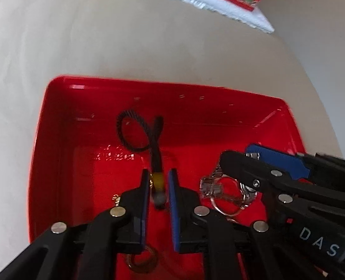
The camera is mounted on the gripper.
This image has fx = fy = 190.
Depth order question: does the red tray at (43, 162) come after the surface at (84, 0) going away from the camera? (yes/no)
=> No.
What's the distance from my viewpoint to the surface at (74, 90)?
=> 13.6 cm.
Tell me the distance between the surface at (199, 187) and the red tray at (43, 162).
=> 14.7 cm.
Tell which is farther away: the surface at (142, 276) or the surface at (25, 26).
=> The surface at (25, 26).
